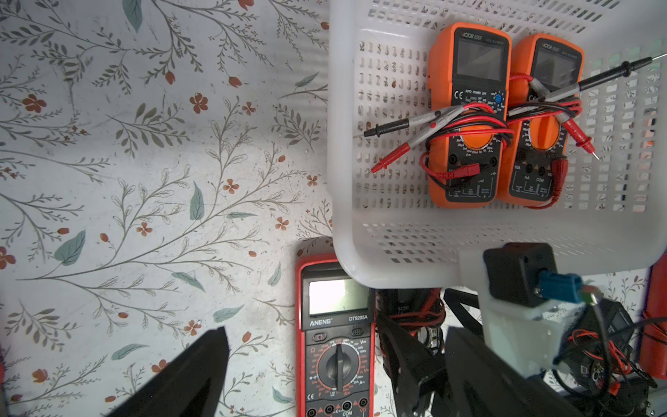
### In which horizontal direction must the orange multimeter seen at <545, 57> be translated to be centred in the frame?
left

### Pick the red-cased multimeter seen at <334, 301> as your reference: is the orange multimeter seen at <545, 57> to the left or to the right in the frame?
right

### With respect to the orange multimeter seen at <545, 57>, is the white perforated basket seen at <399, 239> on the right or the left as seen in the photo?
left

